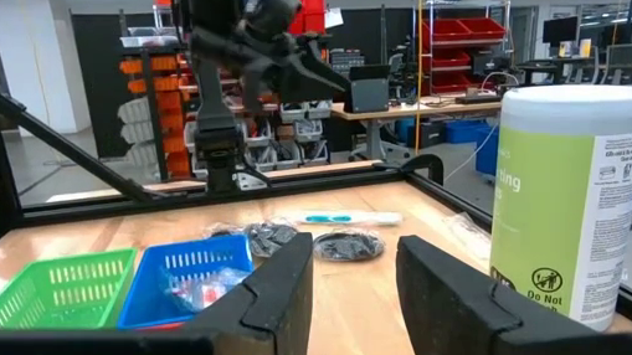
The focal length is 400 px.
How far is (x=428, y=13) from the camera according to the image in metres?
4.019

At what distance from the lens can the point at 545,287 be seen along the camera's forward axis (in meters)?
0.342

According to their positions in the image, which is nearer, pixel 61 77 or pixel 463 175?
pixel 463 175

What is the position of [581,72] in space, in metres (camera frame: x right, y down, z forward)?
(2.473, -0.975, 3.776)

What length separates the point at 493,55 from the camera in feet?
12.035

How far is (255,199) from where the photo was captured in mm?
734

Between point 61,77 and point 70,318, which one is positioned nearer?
point 70,318

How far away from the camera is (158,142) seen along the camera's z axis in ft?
8.219

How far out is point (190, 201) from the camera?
0.704 metres

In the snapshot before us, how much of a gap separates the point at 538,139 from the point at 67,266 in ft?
1.534

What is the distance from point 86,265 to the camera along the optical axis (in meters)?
0.429

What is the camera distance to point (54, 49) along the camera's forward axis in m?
4.191

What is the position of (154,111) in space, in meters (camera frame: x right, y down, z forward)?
(-0.963, -0.396, 2.416)

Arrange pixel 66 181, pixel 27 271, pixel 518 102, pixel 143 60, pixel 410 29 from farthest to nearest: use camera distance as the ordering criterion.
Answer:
1. pixel 410 29
2. pixel 66 181
3. pixel 143 60
4. pixel 27 271
5. pixel 518 102

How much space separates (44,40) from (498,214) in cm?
503.8

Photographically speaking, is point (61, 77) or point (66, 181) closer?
point (66, 181)

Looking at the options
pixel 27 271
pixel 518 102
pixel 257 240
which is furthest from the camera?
pixel 257 240

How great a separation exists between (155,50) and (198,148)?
6.117 feet

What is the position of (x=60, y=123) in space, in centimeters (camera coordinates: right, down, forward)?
(-275.9, -58.2, 433.2)

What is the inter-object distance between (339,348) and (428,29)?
3.830 metres

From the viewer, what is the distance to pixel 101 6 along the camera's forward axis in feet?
13.827

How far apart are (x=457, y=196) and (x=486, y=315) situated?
632mm

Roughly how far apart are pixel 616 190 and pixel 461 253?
8.62 inches
